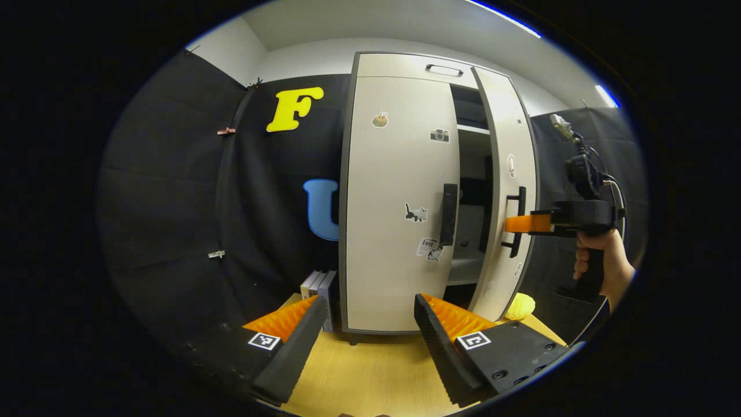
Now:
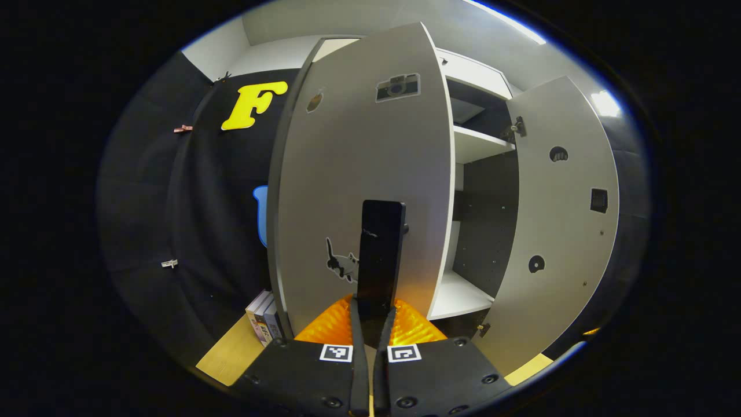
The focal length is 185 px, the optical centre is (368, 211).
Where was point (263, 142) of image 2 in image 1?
[309, 142]
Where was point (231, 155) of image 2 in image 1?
[280, 155]
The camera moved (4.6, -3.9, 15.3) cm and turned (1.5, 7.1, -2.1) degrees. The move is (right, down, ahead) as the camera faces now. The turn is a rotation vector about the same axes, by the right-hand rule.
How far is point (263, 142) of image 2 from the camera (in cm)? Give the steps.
In image 1: (309, 142)
Lens distortion: too large to triangulate
Estimated depth ≈ 56.0 cm
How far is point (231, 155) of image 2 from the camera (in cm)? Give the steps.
In image 1: (280, 155)
Lens distortion: too large to triangulate
Estimated depth ≈ 52.7 cm
